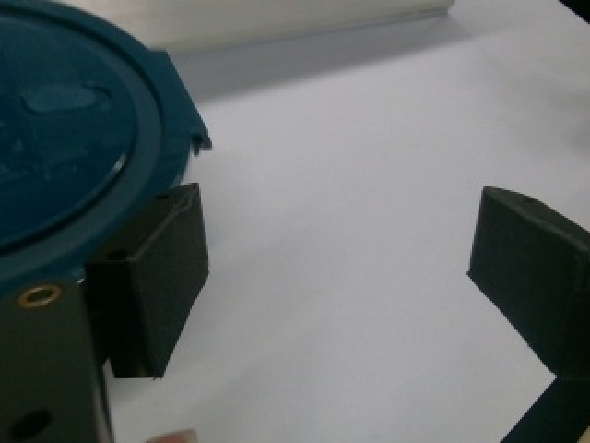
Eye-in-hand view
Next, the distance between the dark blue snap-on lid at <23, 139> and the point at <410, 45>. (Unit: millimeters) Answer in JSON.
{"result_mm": 329}

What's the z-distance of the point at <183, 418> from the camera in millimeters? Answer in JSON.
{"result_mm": 161}

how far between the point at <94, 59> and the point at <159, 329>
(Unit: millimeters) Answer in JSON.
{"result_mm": 135}

